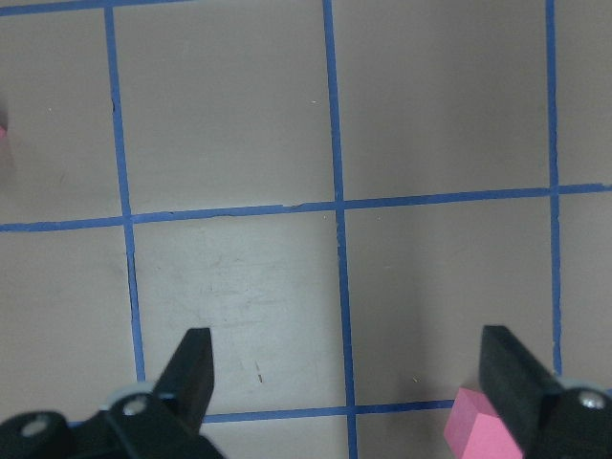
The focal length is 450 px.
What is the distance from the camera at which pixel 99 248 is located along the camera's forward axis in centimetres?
50.4

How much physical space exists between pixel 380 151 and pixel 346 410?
0.978 feet

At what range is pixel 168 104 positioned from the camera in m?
0.493

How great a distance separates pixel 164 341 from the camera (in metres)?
0.511

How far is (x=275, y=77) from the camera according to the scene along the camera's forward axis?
1.611 feet

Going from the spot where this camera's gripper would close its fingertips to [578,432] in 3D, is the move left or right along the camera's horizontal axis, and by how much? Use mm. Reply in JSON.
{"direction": "right", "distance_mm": 40}

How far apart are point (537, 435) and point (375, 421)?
18.69 inches

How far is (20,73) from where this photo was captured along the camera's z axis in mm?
491

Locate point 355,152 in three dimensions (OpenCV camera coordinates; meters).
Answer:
(0.046, -0.084, 0.496)

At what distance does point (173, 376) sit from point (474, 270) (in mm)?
446

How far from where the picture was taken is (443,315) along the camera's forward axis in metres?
0.507

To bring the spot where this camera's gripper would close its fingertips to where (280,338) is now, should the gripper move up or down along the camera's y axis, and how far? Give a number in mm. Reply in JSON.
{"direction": "down", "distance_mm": 88}

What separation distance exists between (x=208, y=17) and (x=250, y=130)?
5.09 inches

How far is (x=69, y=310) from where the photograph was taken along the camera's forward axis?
0.509 metres

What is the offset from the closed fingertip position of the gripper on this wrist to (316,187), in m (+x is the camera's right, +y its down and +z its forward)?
(-0.009, -0.084, 0.340)

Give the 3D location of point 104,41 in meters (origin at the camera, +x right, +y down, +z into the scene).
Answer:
(-0.229, -0.204, 0.488)

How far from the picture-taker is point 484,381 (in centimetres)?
14.1

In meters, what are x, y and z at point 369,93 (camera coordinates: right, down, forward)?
(0.061, -0.148, 0.492)

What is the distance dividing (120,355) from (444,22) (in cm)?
52.0

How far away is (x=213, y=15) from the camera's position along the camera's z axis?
486 mm

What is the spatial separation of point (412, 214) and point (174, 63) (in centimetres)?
31.1

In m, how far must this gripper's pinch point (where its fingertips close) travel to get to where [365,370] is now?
0.377
